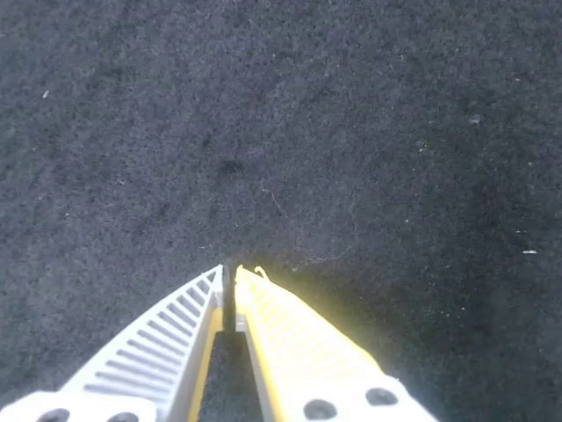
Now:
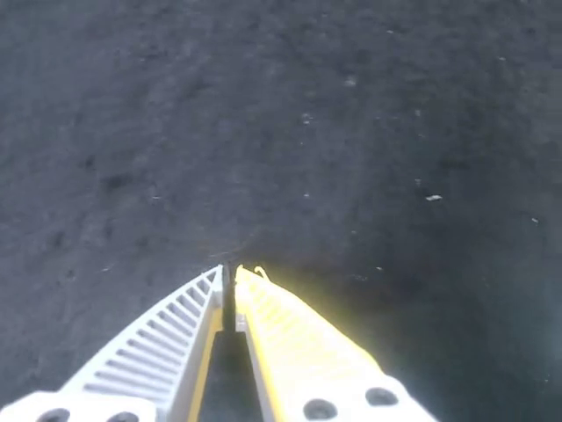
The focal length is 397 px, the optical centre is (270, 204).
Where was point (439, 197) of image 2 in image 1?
[538, 252]
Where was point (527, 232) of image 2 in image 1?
out of view
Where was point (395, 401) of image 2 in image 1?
on the gripper
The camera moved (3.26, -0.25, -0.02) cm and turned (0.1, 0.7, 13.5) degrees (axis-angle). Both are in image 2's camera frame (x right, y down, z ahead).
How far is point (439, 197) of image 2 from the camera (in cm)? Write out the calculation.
Same point in image 1: (538, 252)
Lens distortion: small
With the camera's turn undone = (538, 252) rotated by (-0.1, -0.7, -13.5) degrees = (535, 189)
Disparity in x = 535 - 439 = 96 px
Pixels from centre = 535 - 270 = 265 px
Depth = (focal length * move right - pixels from centre * move ahead) / disparity = (397 * 3.26 - 265 * (-0.02)) / 96 = (1294.22 - (-5.3)) / 96 = 1299.52 / 96 = 13.5 cm
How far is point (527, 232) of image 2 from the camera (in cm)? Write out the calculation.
Same point in image 1: out of view, so can't triangulate
Depth by eye: about 13.7 cm
